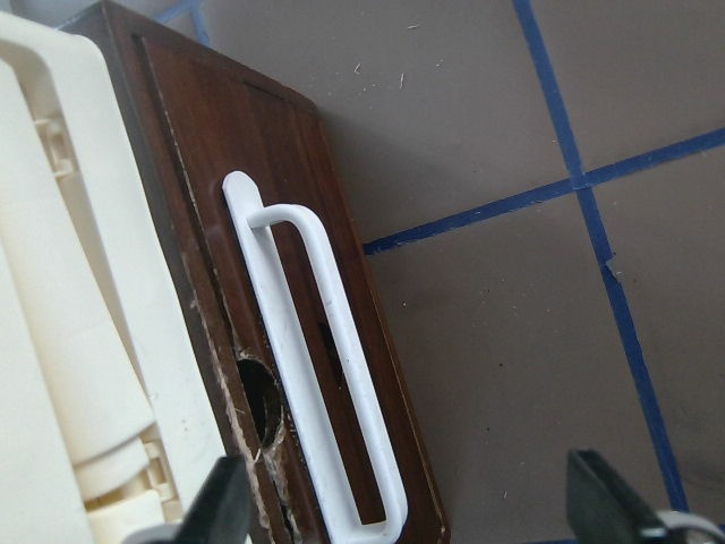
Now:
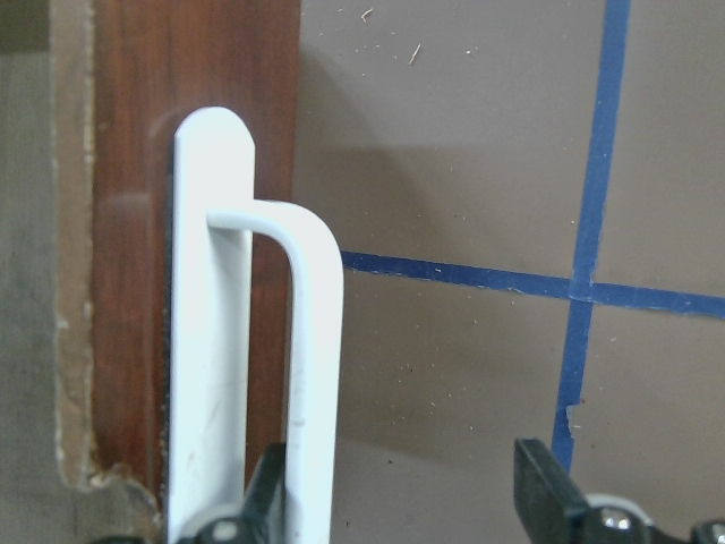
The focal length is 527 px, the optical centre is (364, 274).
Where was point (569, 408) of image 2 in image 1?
[607, 263]
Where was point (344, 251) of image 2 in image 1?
[406, 229]
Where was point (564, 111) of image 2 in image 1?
[517, 75]
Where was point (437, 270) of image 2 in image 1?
[477, 213]
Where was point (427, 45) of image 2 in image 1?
[408, 71]
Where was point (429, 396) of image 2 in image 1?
[509, 302]
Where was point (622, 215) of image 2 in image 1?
[583, 122]
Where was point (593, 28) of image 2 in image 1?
[512, 19]
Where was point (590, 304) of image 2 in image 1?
[589, 187]
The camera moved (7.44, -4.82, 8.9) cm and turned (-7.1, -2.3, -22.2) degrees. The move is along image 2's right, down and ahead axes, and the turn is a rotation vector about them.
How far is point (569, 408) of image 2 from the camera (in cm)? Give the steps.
Match in image 1: (607, 263)
Lens distortion: small
With the camera's turn undone = (607, 263) rotated by (7.1, 2.3, 22.2) degrees = (631, 297)
Shift in y = 297 - 408 = -111 px
Pixels from centre = 297 - 274 = 23 px
Depth = (focal length * move down - pixels from centre * move ahead) / shift = (527 * (-4.82) - 23 * 8.9) / (-111) = (-2540.14 - 204.7) / (-111) = -2744.84 / (-111) = 24.7 cm
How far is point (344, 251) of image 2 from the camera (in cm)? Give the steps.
Match in image 1: (406, 229)
Lens distortion: small
With the camera's turn undone = (406, 229) rotated by (7.1, 2.3, 22.2) degrees = (455, 187)
Shift in x = 455 - 344 = 111 px
Pixels from centre = 455 - 364 = 91 px
Depth = (focal length * move right - pixels from centre * move ahead) / shift = (527 * 7.44 - 91 * 8.9) / 111 = (3920.88 - 809.9) / 111 = 3110.98 / 111 = 28.0 cm
